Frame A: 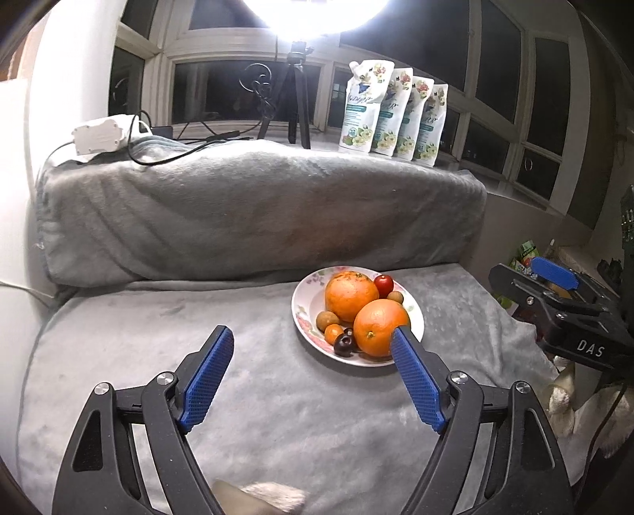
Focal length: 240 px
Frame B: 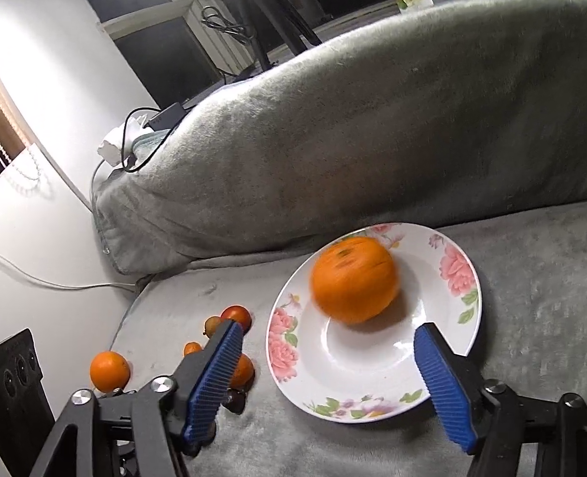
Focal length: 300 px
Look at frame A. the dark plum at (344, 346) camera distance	24.5 centimeters.
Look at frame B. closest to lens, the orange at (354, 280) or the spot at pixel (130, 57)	The orange at (354, 280).
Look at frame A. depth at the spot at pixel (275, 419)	20.3 centimeters.
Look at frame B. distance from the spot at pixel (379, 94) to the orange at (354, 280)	14.0 centimeters.
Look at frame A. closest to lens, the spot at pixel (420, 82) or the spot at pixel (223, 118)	The spot at pixel (420, 82).
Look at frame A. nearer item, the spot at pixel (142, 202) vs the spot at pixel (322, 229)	The spot at pixel (142, 202).
